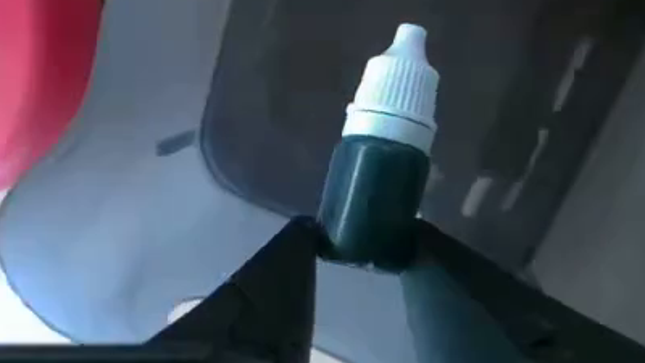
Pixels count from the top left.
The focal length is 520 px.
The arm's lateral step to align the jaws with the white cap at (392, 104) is three millimetres right.
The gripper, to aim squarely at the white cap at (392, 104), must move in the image up.
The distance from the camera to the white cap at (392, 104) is ninety-six millimetres.
